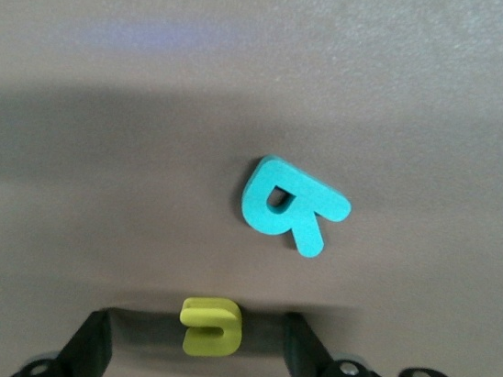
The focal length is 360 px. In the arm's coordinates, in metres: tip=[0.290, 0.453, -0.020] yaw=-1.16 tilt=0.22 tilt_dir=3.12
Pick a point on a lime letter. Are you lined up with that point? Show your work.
Lime letter: pixel (212, 326)
Where the gripper would land: (197, 319)
Gap right in the picture ≈ 0.010 m
Gap up in the picture ≈ 0.014 m
Picture right, in the arm's axes = (cos(yaw), sin(yaw)) = (cos(-1.16), sin(-1.16)) = (0.399, -0.917)
Picture up, in the arm's axes = (-sin(yaw), cos(yaw)) = (0.917, 0.399)
Move = gap right · picture right + gap up · picture up = 0.010 · (0.399, -0.917) + 0.014 · (0.917, 0.399) = (0.017, -0.004) m
Goal = tip + move = (0.290, 0.453) + (0.017, -0.004) = (0.307, 0.449) m
Distance to move = √(0.017² + (-0.004)²) = 0.017 m
Lined up (within 0.02 m)? 0.017 < 0.02, so yes
